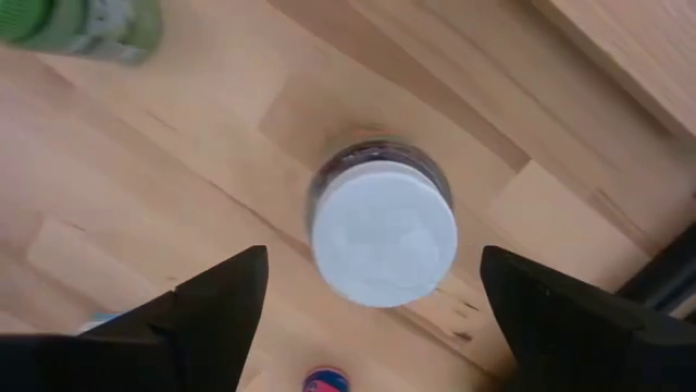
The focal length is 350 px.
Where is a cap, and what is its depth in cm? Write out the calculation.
Position in the image: (383, 234)
Endpoints: (314, 256), (451, 210)
Size in pixels = √((451 − 314)² + (256 − 210)²) = 145 px
True size ≈ 4.9 cm
Depth = focal length × true size / size in pixels = 350 × 4.9 / 145 = 11.8 cm
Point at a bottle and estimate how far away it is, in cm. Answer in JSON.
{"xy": [107, 31], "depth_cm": 17.0}
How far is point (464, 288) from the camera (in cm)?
25.3
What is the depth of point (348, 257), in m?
0.121
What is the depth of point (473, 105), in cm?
21.8
